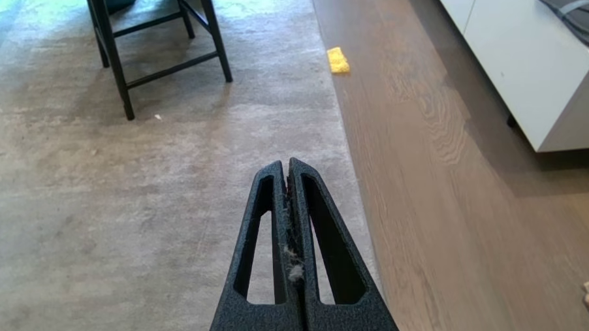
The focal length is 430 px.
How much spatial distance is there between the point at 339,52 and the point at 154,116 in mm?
755

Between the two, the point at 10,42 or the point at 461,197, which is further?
the point at 10,42

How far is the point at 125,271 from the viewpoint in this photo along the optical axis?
107.8 centimetres

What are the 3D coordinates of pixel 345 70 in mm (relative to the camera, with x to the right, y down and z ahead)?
(185, -350, 1643)

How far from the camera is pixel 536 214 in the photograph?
1.215 metres

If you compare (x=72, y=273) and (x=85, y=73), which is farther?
(x=85, y=73)

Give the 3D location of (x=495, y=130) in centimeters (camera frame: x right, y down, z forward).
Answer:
(63.4, -10.9, 143.5)

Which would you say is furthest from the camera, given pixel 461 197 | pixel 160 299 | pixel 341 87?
pixel 341 87

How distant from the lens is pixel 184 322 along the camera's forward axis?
0.990 meters

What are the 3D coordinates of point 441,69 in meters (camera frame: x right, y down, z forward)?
(0.530, -0.348, 1.648)

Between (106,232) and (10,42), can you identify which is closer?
(106,232)

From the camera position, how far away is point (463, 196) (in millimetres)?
1252

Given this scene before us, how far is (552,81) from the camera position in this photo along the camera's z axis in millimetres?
1139

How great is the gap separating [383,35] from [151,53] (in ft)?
3.117

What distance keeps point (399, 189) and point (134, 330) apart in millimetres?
820

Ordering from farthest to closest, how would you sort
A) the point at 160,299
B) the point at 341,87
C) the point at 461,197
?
the point at 341,87, the point at 461,197, the point at 160,299

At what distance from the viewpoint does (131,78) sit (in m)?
1.625

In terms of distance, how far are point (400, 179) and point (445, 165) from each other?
0.488 ft

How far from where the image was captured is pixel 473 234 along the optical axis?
116.8cm

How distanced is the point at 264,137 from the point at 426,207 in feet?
1.784

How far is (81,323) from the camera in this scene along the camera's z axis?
980mm

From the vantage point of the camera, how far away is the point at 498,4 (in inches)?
54.07

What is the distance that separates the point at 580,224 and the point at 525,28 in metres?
0.544
